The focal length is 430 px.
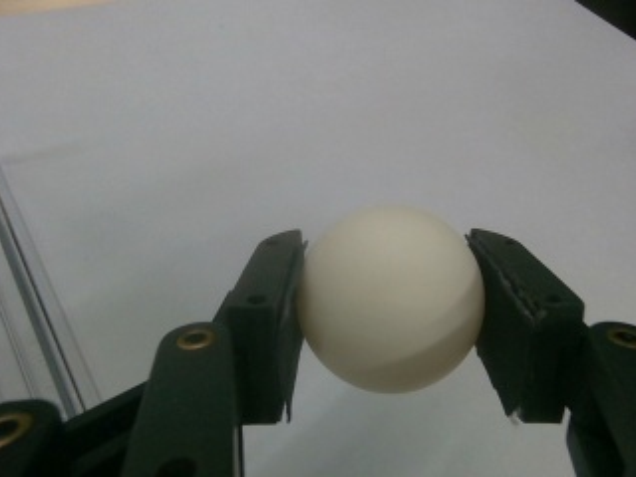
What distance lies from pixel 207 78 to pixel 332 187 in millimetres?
113

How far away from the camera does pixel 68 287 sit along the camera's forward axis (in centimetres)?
18.6

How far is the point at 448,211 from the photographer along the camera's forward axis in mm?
249

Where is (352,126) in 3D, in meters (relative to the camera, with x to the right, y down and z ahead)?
(0.023, -0.072, 0.277)

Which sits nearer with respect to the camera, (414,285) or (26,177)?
(414,285)

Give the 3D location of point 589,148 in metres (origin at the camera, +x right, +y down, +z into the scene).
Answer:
(0.205, -0.068, 0.312)

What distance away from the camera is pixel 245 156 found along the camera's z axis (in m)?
0.25

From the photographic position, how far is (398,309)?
0.218 feet

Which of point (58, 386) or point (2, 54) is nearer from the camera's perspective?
point (58, 386)

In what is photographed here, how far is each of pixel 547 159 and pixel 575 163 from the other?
0.89 inches

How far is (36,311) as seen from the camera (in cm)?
17.7

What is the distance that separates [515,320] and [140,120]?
0.770 ft

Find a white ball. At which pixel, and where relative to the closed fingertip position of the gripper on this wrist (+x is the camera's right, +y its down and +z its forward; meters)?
(390, 299), offset (-0.005, 0.002, -0.047)

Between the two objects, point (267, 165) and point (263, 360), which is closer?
point (263, 360)

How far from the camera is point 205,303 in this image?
0.19m

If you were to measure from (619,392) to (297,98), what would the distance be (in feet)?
0.85

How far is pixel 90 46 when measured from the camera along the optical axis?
0.902ft

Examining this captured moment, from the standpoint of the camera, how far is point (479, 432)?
0.18 metres
